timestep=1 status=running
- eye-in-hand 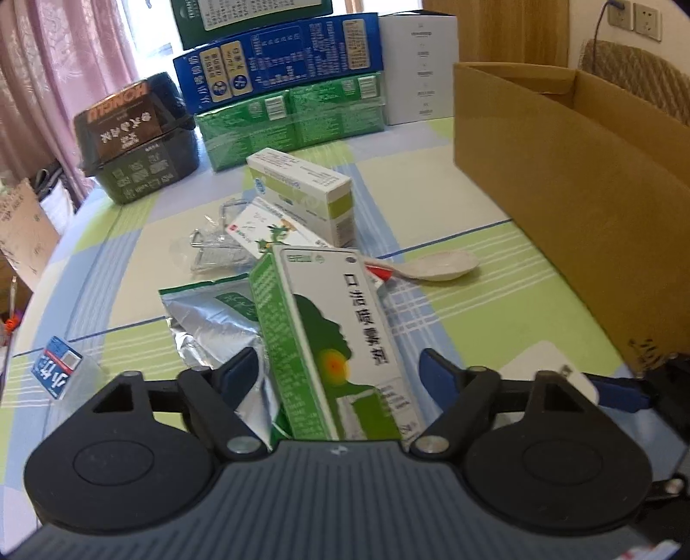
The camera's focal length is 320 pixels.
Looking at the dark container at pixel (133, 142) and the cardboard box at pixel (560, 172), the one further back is the dark container.
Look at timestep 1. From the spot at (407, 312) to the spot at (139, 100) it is 0.401 meters.
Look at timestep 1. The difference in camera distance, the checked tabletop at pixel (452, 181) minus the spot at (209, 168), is -0.096 meters.
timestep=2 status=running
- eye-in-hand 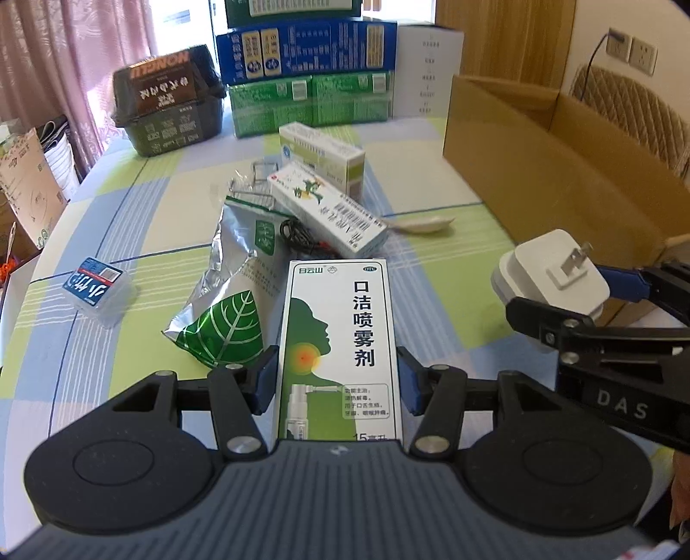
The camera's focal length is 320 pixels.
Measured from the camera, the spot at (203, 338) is 0.200 meters away.
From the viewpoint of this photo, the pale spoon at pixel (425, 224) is 0.335 meters away.
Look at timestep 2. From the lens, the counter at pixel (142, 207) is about 0.380 meters away.
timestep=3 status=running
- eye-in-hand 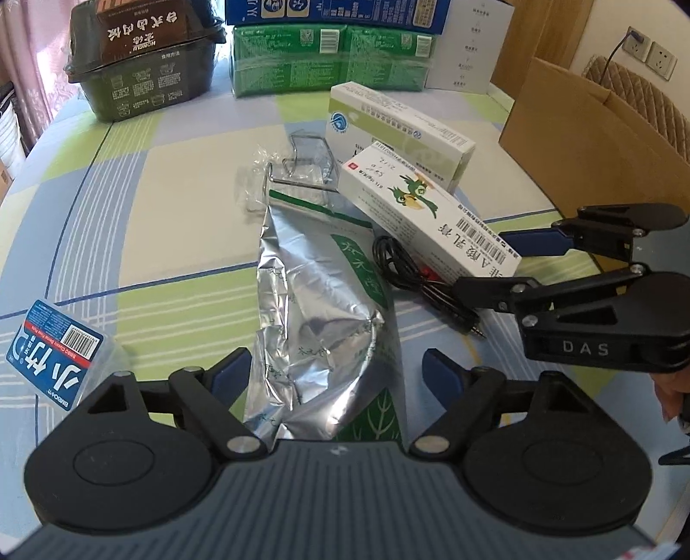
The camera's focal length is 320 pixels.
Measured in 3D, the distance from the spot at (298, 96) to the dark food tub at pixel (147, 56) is 0.196 meters.
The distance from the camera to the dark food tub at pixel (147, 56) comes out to 0.245 meters.
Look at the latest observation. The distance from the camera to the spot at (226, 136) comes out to 0.292 meters.
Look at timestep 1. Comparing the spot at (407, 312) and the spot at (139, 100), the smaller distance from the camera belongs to the spot at (407, 312).
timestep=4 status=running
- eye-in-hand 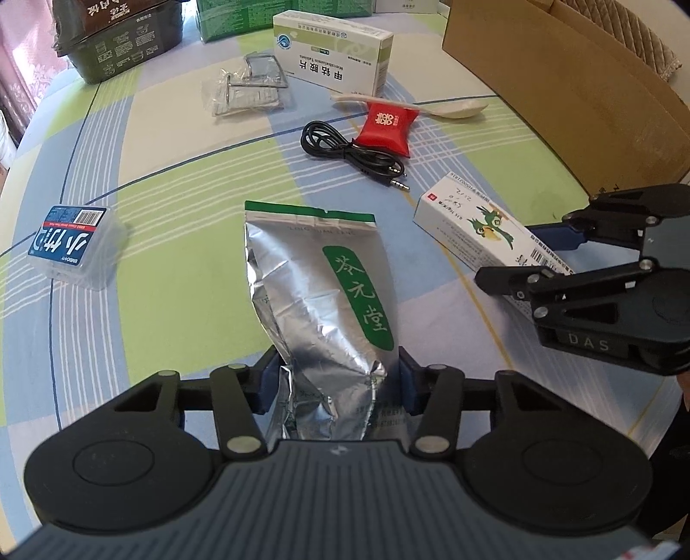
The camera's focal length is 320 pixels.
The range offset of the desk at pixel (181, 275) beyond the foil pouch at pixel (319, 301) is 0.073 meters.
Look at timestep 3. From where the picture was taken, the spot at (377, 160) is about 0.197 meters away.
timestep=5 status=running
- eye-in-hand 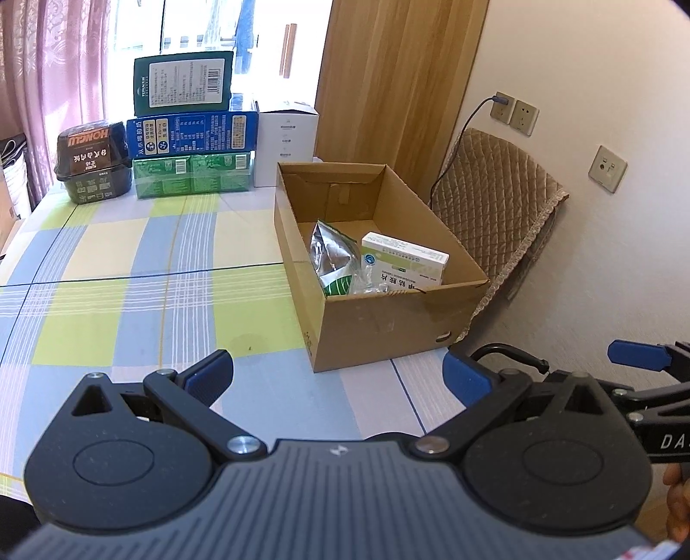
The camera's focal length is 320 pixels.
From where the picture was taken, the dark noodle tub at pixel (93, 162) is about 0.509 meters away.
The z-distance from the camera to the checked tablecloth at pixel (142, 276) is 0.454 meters.
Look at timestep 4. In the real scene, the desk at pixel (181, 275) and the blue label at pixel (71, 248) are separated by 0.088 meters, point to point.
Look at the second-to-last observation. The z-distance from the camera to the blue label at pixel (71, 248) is 0.163 meters.
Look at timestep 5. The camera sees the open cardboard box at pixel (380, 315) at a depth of 0.341 meters.
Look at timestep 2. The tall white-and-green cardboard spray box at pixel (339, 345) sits 0.132 meters from the camera.
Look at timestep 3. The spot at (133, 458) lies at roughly 0.048 meters from the camera.
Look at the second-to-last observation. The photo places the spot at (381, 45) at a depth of 0.218 meters.
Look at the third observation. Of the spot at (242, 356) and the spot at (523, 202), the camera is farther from the spot at (523, 202).
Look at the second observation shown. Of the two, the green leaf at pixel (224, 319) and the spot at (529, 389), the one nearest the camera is the spot at (529, 389).
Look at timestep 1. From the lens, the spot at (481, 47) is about 0.614 meters away.
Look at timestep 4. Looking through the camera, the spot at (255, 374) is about 0.102 meters away.
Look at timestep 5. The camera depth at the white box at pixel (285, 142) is 0.661 meters.
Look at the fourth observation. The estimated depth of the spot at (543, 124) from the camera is 0.263 meters.
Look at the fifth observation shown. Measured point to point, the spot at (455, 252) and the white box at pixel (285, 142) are 0.448 meters apart.
